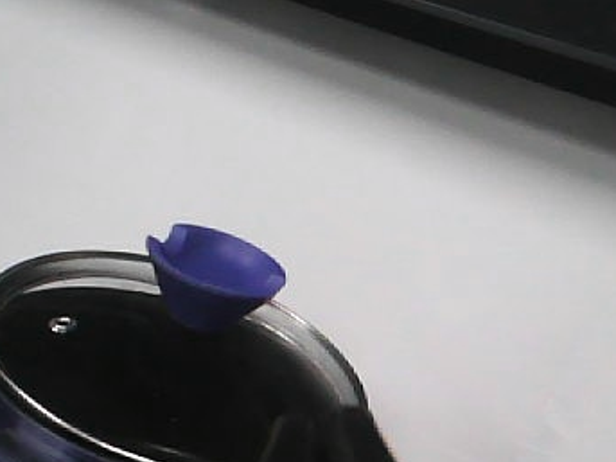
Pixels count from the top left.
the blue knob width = 50 mm.
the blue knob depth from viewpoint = 391 mm.
